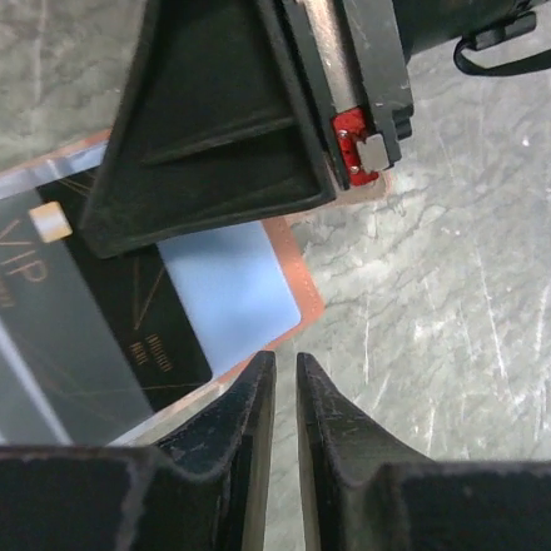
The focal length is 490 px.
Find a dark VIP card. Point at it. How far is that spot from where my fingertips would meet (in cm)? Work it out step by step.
Where the fingertips would meet: pixel (293, 365), depth ≈ 14.9 cm
Dark VIP card: pixel (99, 328), depth ≈ 16.4 cm
Ahead = object depth − fingertip depth = 16.4 − 14.9 = 1.5 cm
Right of the fingertips ≈ -6.5 cm
Down from the fingertips ≈ -1.0 cm
Distance = √(ahead² + right² + down²) = √(1.5² + (-6.5)² + (-1.0)²) = 6.7 cm
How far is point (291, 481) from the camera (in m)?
0.23
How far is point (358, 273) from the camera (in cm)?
23.6
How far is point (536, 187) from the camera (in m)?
0.30
